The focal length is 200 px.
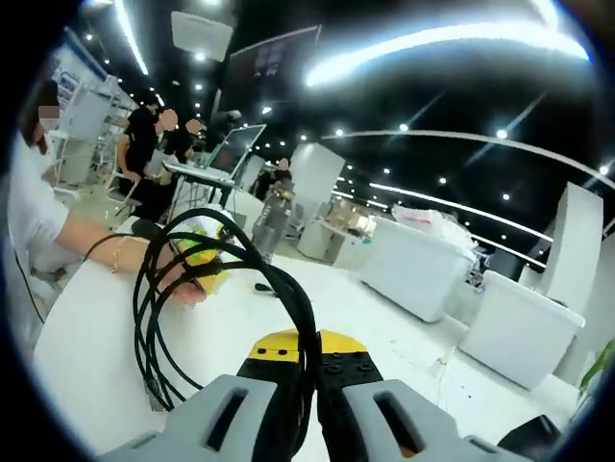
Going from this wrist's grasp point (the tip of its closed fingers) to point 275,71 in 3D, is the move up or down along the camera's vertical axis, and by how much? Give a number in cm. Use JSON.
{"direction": "up", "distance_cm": 69.0}

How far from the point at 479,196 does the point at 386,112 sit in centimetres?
282.8

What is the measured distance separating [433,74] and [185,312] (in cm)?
287.3

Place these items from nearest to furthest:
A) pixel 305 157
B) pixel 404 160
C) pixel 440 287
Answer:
pixel 440 287
pixel 404 160
pixel 305 157

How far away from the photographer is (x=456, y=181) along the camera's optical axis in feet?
11.590

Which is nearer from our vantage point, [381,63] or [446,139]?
[381,63]

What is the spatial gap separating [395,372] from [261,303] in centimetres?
28.0

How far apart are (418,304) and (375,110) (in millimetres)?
3362

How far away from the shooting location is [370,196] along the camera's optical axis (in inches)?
211.42

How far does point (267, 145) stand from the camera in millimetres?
5499

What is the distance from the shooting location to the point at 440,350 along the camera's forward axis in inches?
15.33

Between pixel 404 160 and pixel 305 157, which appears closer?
pixel 404 160

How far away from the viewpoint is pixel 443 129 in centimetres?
243.0

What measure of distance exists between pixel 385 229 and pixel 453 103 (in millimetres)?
2498

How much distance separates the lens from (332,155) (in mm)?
5271

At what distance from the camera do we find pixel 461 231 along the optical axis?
602 mm

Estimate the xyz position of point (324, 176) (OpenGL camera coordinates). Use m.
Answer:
(0.200, 1.458, -5.294)

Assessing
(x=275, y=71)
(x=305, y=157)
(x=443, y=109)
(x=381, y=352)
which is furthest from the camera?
(x=305, y=157)

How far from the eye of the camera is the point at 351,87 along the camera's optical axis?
2.607 metres

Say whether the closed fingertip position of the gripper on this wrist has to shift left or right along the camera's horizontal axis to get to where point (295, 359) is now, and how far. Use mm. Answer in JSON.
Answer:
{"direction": "left", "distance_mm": 20}

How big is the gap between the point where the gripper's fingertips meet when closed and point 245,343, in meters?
0.183

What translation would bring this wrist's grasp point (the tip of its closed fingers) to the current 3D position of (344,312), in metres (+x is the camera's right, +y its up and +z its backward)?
(0.057, -0.144, -0.343)

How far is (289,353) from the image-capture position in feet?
0.248

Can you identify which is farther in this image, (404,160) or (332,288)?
(404,160)

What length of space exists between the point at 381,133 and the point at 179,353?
3.901 m

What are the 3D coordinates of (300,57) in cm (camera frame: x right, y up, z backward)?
(-6.0, 63.4, -53.8)

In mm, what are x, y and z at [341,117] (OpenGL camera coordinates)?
(501, 2292, -3642)
